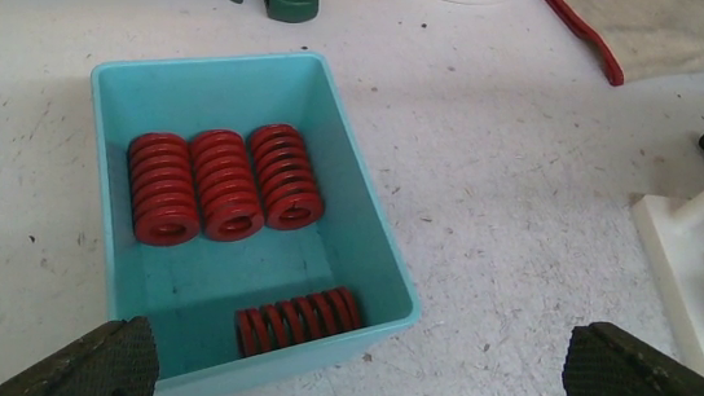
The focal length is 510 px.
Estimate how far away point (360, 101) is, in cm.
34.4
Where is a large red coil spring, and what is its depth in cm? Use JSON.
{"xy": [300, 320], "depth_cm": 22.8}
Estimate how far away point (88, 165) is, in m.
0.271
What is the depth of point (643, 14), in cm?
47.4
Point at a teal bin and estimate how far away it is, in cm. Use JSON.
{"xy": [192, 285], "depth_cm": 24.5}
